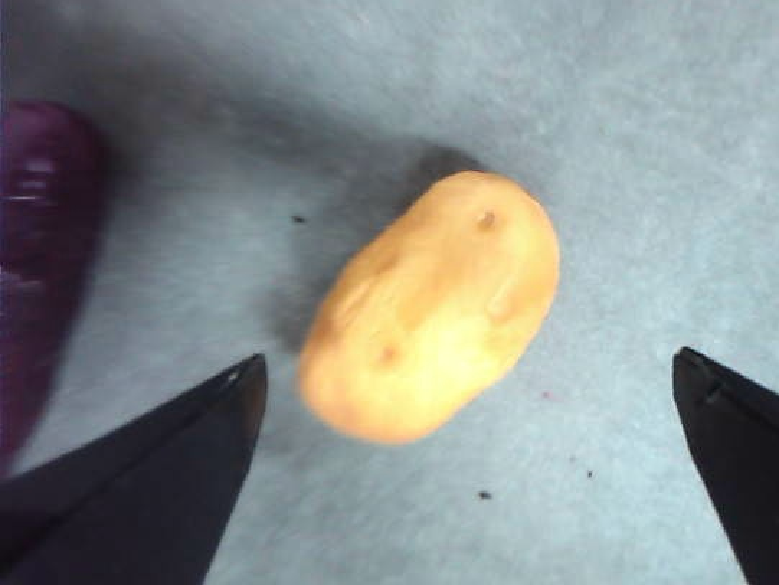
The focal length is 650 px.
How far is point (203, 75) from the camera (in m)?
0.237
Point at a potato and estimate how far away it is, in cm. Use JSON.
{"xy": [432, 303], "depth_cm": 18.8}
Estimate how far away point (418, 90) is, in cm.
23.9
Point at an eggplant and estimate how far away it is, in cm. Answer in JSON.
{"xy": [36, 239], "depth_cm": 20.5}
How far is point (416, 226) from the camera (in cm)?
19.9
